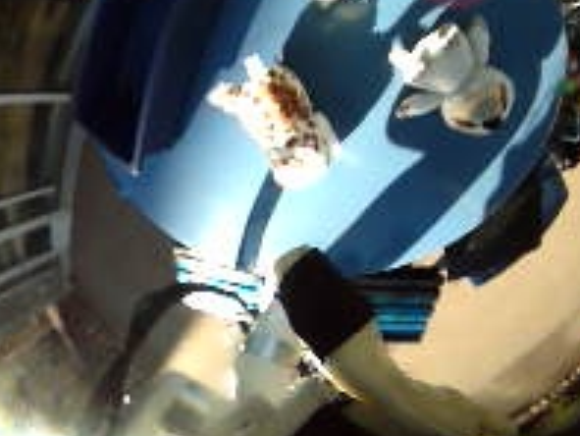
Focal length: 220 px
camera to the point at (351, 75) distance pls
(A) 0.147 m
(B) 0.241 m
B
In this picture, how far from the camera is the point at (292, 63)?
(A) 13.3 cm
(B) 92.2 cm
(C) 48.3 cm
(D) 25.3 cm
D
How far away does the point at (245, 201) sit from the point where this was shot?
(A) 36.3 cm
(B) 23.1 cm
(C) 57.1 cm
A
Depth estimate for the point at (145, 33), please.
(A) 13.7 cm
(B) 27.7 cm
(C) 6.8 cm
B
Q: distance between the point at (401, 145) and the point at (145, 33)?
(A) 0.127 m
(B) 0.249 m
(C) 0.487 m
C
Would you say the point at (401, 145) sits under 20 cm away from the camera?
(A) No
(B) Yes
A
